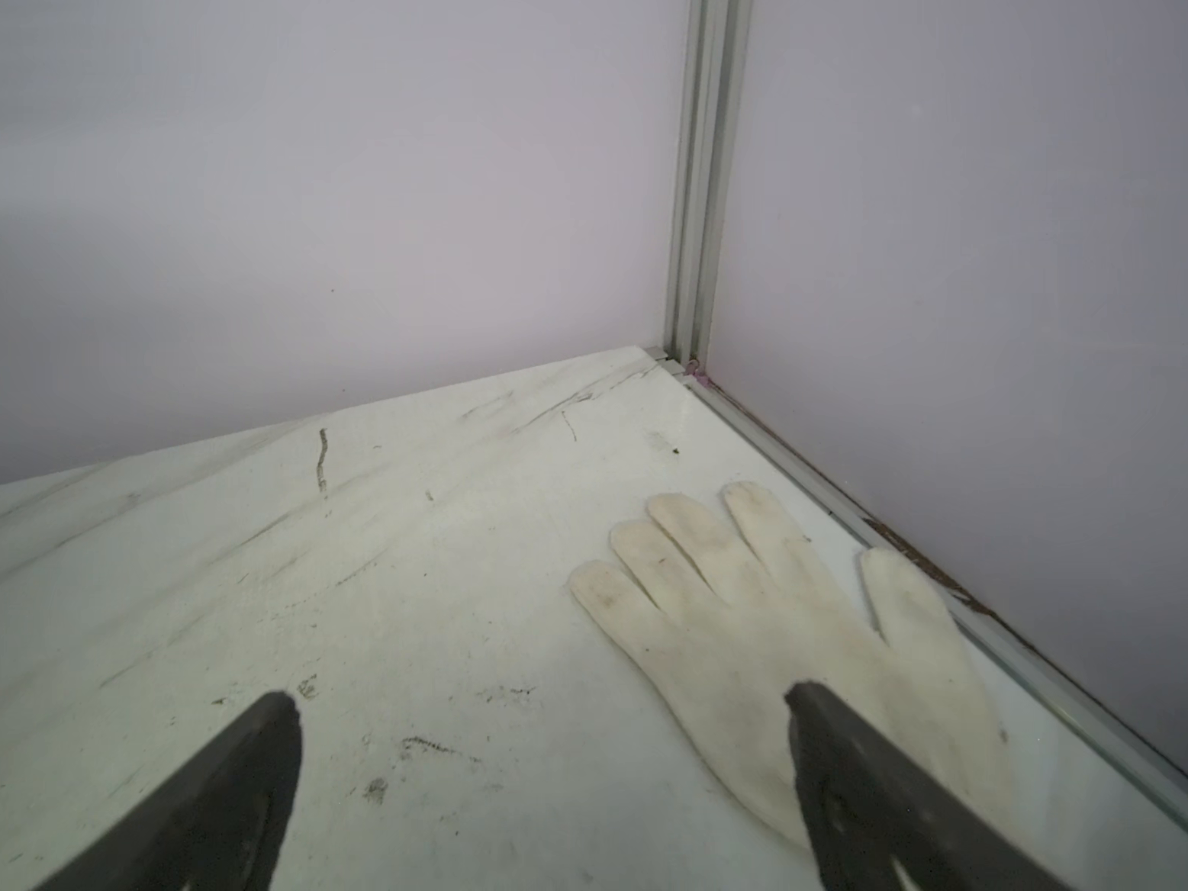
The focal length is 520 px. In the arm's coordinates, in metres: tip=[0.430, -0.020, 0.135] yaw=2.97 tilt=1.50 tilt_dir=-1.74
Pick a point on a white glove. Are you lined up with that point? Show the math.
White glove: at (764, 634)
Where the gripper would land if lowered vertically: below the image
Gap right in the image: about 0.096 m
Gap up in the image: about 0.095 m
Image right, in the arm's axes = (cos(yaw), sin(yaw)) = (cos(2.97), sin(2.97)) = (-0.985, 0.171)
Image up, in the arm's axes = (-sin(yaw), cos(yaw)) = (-0.171, -0.985)
Move = gap right * image right + gap up * image up = 0.096 * (-0.985, 0.171) + 0.095 * (-0.171, -0.985) = (-0.111, -0.077) m
Goal = tip + move = (0.430, -0.020) + (-0.111, -0.077) = (0.319, -0.097) m
Distance to move = sqrt((-0.111)^2 + (-0.077)^2) = 0.135 m
Lined up (within 0.02 m)? 0.135 >= 0.02, so no
